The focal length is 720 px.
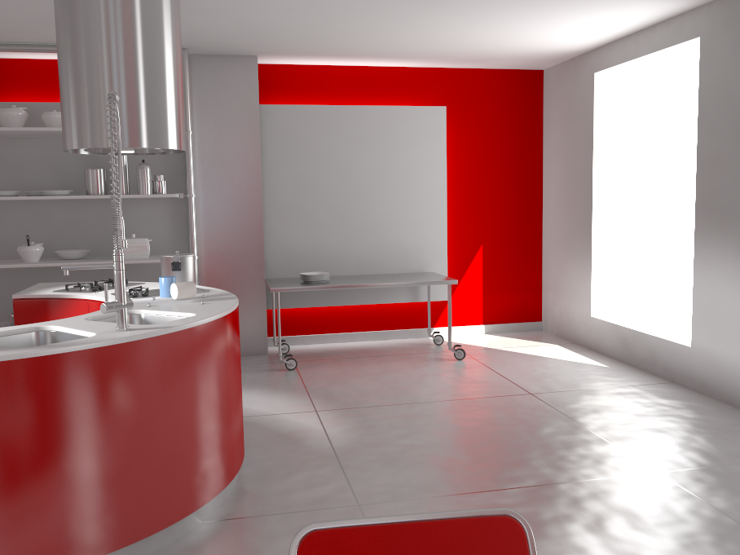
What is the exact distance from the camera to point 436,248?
6743mm

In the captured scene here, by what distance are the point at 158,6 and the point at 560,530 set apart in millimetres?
3194

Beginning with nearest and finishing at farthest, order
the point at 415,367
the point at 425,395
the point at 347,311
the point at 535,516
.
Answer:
the point at 535,516
the point at 425,395
the point at 415,367
the point at 347,311

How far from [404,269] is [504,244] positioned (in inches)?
45.8

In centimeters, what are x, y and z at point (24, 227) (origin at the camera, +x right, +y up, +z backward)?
(-285, 41, -602)

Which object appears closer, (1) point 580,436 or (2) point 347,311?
(1) point 580,436

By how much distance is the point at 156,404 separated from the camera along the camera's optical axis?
279 centimetres

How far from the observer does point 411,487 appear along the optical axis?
11.2 ft

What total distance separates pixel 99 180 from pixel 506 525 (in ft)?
17.1

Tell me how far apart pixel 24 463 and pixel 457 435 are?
241 cm

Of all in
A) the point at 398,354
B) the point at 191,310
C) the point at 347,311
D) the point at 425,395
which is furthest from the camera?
the point at 347,311

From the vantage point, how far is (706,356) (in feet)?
15.9

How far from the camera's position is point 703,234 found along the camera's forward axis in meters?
4.82

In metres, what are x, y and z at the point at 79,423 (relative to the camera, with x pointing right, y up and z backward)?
(-1.02, -0.51, -2.55)

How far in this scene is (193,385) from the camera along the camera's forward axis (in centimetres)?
297

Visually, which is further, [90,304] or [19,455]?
[90,304]

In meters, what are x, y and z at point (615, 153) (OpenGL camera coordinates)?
(2.14, 1.08, -6.25)

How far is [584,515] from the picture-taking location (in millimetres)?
3089

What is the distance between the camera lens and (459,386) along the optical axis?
5241mm

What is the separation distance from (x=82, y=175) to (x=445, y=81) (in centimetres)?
339

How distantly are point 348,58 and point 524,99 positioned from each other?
1863mm

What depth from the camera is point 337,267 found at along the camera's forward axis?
657 cm

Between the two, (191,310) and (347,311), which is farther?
(347,311)
